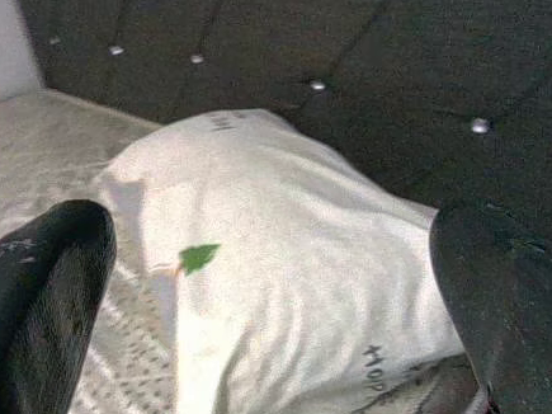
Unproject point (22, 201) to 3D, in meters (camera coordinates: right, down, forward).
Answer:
(-0.460, -0.010, 0.909)

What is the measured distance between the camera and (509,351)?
0.257 ft

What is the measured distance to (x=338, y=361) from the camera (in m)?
0.473

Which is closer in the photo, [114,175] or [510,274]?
[510,274]

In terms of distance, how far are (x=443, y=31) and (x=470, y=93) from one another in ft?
0.292

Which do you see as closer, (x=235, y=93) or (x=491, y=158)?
(x=491, y=158)

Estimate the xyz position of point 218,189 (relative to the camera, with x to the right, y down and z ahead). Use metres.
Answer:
(-0.067, -0.020, 0.600)

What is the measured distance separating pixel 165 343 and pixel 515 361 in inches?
22.93

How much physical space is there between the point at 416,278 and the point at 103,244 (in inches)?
17.35

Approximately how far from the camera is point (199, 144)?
703 millimetres

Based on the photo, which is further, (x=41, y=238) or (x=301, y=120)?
(x=301, y=120)

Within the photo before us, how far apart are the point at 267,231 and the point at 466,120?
0.353 meters

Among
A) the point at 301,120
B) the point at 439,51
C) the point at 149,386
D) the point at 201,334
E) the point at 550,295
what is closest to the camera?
the point at 550,295

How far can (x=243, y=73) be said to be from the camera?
3.018 ft

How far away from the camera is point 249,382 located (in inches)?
17.99

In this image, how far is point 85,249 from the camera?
8.6 cm

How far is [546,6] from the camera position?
59.6 cm

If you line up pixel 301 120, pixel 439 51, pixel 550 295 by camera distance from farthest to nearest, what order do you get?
pixel 301 120 > pixel 439 51 > pixel 550 295

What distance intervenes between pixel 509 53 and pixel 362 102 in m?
0.222

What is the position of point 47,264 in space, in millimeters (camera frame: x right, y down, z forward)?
(-32, 8, 71)

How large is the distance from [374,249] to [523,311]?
0.444 meters

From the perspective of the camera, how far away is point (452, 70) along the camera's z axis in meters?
0.696

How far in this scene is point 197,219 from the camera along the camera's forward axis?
1.895ft
